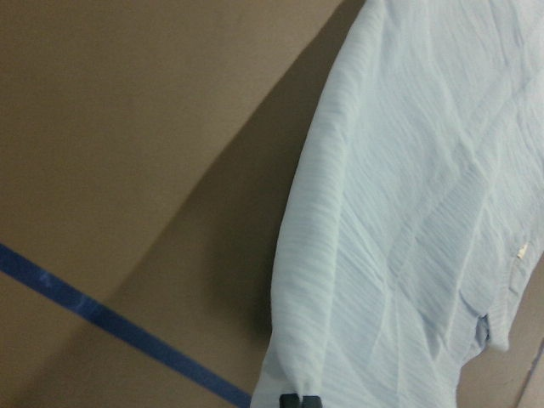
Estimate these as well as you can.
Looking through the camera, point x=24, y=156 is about 180 millimetres away.
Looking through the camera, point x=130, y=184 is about 206 millimetres away.
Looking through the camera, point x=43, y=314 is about 189 millimetres away.
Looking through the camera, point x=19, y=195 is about 180 millimetres away.
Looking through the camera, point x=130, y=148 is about 206 millimetres away.
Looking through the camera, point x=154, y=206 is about 213 millimetres away.
